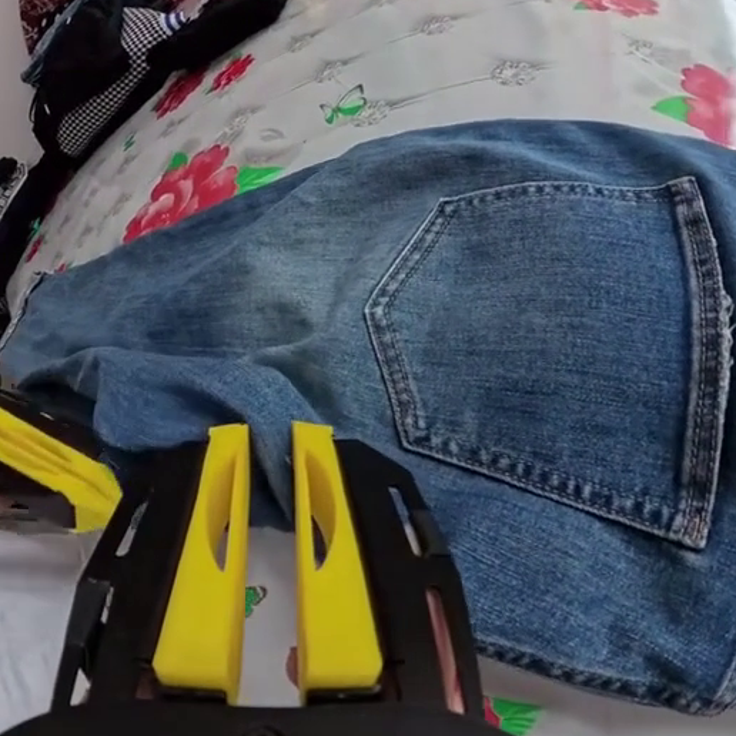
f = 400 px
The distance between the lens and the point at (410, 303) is 0.22 m.
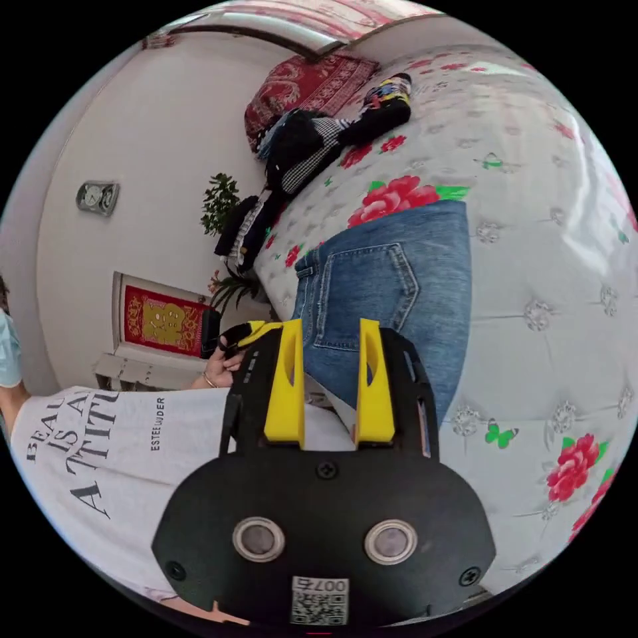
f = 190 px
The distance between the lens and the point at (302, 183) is 0.71 m.
